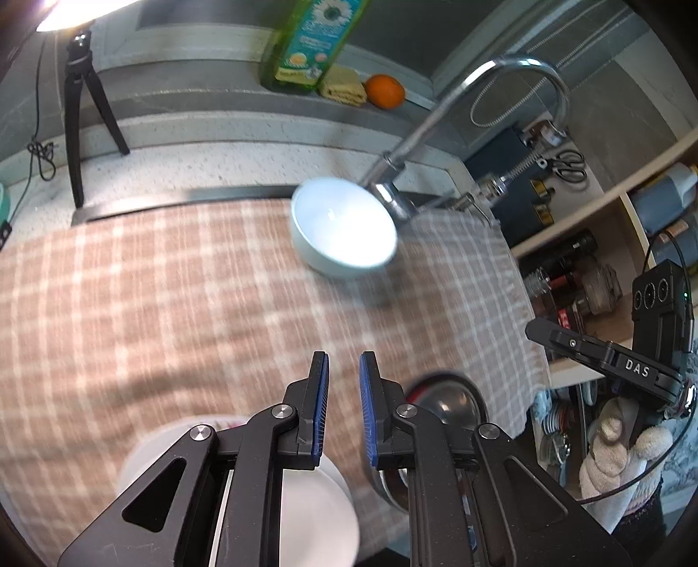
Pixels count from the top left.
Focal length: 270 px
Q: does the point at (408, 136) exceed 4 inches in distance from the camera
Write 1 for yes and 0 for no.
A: 1
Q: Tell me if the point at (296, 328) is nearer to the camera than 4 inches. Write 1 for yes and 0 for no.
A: 0
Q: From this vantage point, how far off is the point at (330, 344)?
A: 10.1 inches.
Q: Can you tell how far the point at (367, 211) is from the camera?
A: 11.1 inches.
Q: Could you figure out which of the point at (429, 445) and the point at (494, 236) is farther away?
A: The point at (494, 236).
